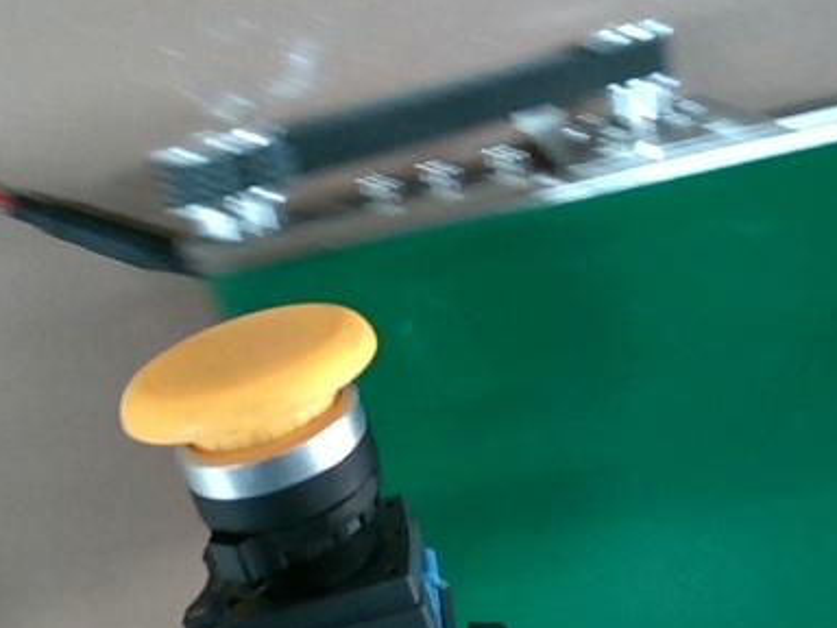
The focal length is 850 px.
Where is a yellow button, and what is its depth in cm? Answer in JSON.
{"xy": [249, 380], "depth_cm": 12.0}
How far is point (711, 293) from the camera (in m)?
0.19
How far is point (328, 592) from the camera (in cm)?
12.4
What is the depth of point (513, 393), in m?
0.20
